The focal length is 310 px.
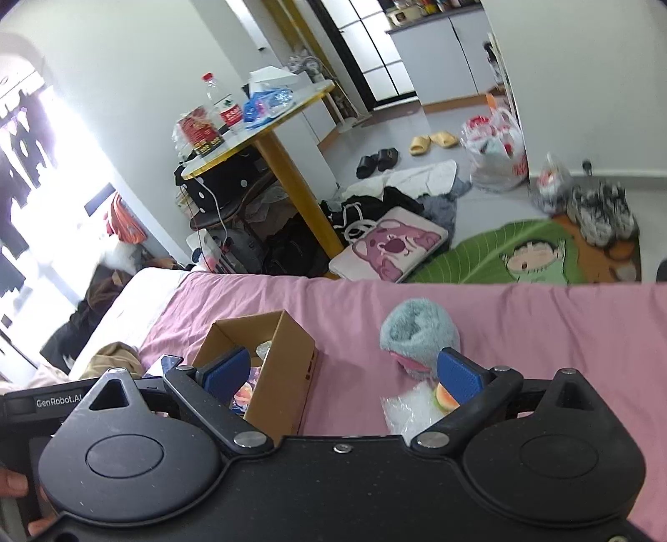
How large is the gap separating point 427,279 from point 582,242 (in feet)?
1.90

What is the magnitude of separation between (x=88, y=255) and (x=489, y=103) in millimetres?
3069

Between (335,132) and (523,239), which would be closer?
(523,239)

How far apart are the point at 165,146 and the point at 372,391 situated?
1.59 metres

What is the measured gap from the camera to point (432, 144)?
1.75 m

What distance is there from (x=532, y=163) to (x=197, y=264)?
1.51 m

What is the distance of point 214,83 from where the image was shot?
719 millimetres

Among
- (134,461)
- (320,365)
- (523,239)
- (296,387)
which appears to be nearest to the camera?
(134,461)

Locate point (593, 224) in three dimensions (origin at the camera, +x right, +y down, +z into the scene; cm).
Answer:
(80.8, -16.4, 74.8)

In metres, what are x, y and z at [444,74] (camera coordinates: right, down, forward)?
(0.750, -1.474, 1.851)

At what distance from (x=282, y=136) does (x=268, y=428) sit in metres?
1.49

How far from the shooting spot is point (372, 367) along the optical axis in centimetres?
38.1

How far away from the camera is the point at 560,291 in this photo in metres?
0.31

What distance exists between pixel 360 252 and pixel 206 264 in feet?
2.27

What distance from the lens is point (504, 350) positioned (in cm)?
30.7

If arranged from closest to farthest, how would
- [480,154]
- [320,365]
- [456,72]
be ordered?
[320,365], [480,154], [456,72]

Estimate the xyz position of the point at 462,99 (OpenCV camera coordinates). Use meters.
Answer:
(0.905, -1.322, 1.942)

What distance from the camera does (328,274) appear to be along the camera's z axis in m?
1.21

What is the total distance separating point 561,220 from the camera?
2.978ft

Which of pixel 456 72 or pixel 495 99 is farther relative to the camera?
pixel 456 72

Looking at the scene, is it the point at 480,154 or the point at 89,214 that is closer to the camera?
the point at 480,154

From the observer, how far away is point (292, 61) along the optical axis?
234.1 centimetres

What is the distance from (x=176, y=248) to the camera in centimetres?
152.6
